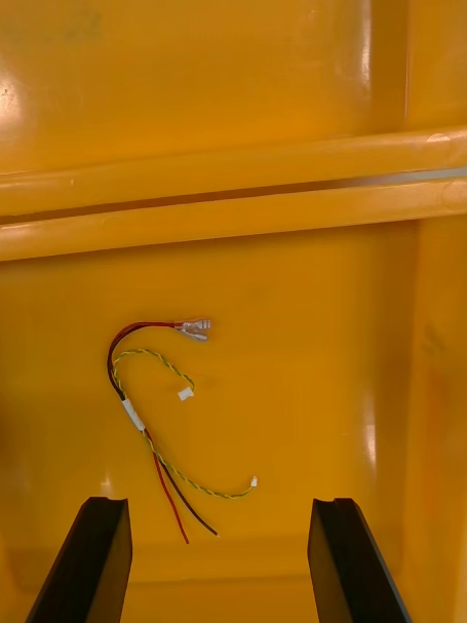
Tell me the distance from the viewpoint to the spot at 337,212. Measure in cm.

15.8 cm

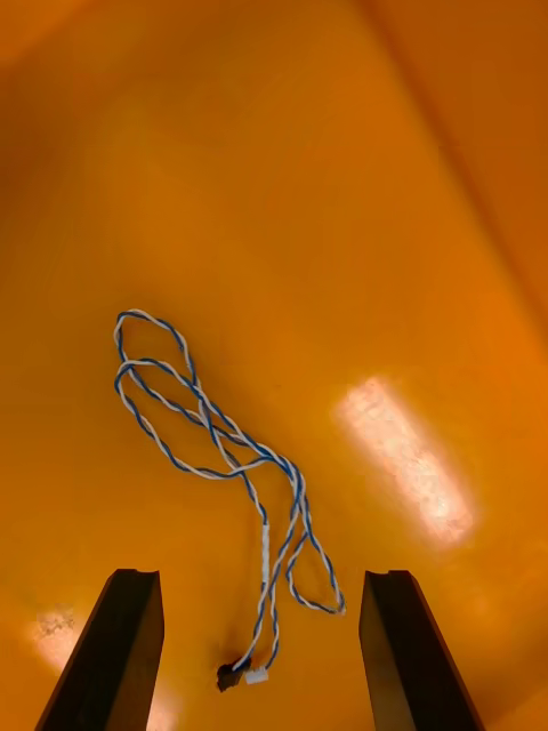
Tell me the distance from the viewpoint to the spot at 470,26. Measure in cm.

11.1 cm

